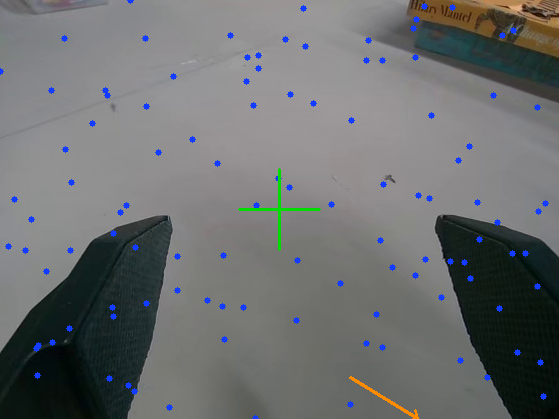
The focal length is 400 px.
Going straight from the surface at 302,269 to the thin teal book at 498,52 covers 35.8 cm.
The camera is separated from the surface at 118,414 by 6.7 cm.
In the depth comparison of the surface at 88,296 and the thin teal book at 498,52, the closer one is the surface at 88,296.
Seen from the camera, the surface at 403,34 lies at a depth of 47.4 cm.
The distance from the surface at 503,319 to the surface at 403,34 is 47.2 cm.
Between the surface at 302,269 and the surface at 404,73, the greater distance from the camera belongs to the surface at 404,73.
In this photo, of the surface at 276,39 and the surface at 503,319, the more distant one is the surface at 276,39.
